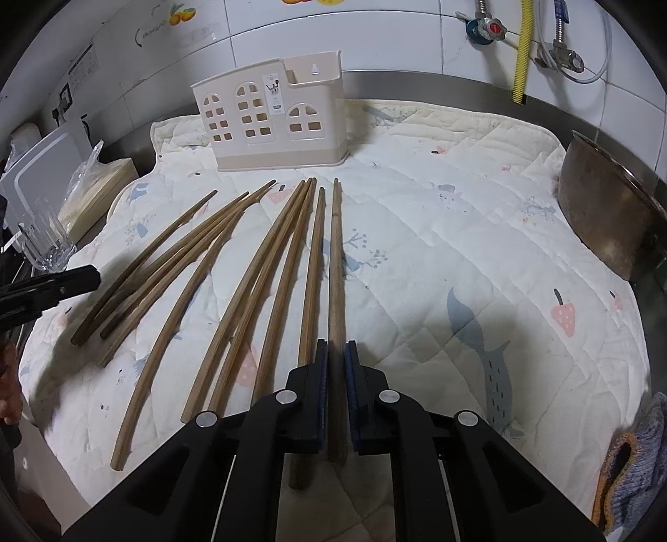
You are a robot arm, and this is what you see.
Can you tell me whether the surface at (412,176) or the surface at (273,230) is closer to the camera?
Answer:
surface at (273,230)
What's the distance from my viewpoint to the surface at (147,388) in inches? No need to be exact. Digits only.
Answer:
5
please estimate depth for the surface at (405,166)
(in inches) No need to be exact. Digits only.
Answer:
11
